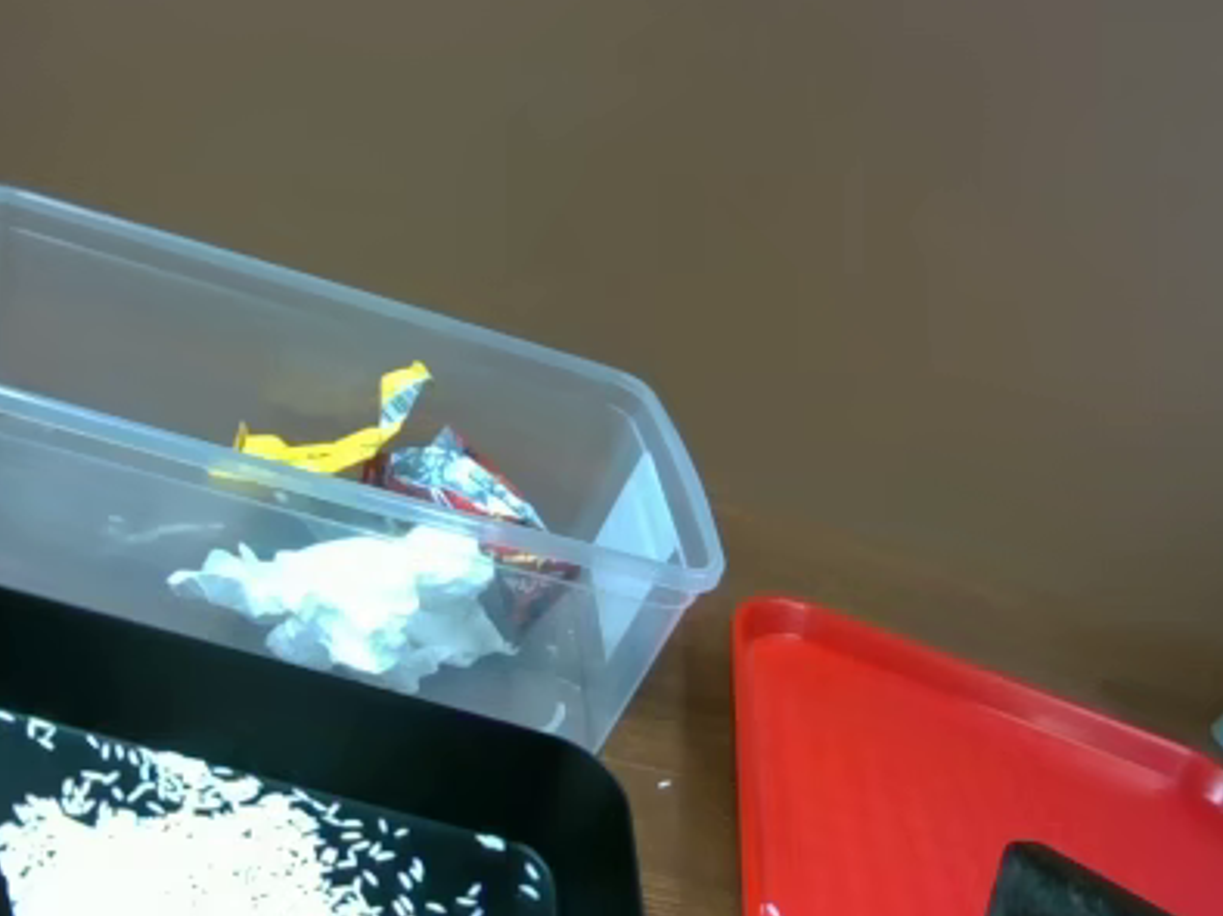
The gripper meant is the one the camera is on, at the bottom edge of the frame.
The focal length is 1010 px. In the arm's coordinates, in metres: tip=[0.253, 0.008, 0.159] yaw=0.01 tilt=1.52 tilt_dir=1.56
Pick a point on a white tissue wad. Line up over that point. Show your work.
White tissue wad: at (370, 597)
Spot straight below the gripper: below the image
Gap right in the image ≈ -0.009 m
Gap up in the image ≈ 0.216 m
Image right, in the arm's axes = (cos(yaw), sin(yaw)) = (cos(0.01), sin(0.01)) = (1.000, 0.010)
Image up, in the arm's axes = (-sin(yaw), cos(yaw)) = (-0.010, 1.000)
Move = gap right * image right + gap up * image up = -0.009 * (1.000, 0.010) + 0.216 * (-0.010, 1.000) = (-0.011, 0.216) m
Target = tip + move = (0.253, 0.008) + (-0.011, 0.216) = (0.242, 0.224) m
Length of the move = sqrt((-0.011)^2 + 0.216^2) = 0.216 m
Lined up before the move (within 0.02 m)? 0.216 >= 0.02, so no
